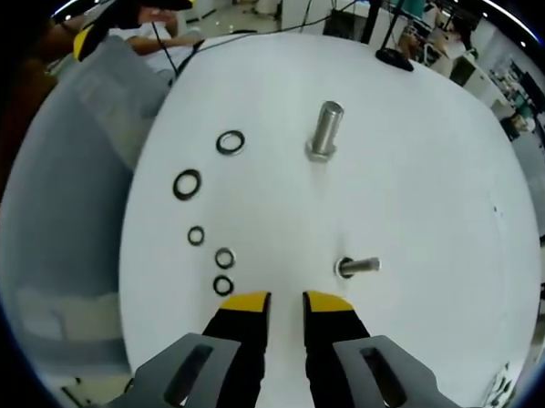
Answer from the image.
- camera distance difference the surface at (279, 96) vs the surface at (334, 170): 43 millimetres
- camera distance difference the surface at (128, 147) vs the surface at (211, 199): 29 millimetres
- larger camera distance the surface at (409, 238) or the surface at (178, 95): The surface at (178, 95)
- range to the surface at (141, 212): 176 millimetres
- 3D dist the surface at (409, 238) to the surface at (178, 95): 367 millimetres
